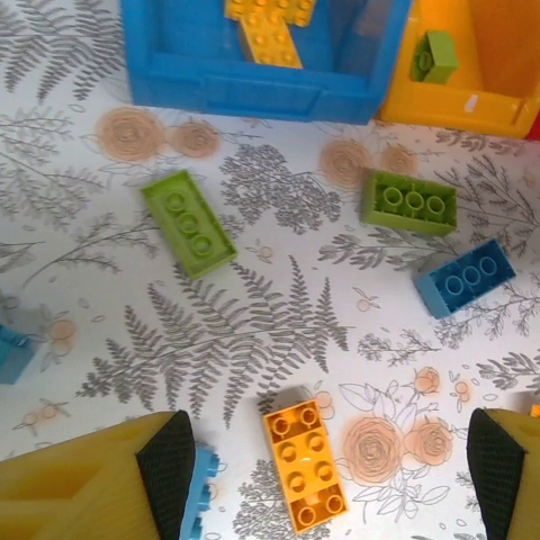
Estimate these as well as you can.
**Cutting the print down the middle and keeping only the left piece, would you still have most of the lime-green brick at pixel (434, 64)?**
no

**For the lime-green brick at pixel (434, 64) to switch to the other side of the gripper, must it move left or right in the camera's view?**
left

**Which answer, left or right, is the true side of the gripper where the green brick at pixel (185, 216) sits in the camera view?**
left

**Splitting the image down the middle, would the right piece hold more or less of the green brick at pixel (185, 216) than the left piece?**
less

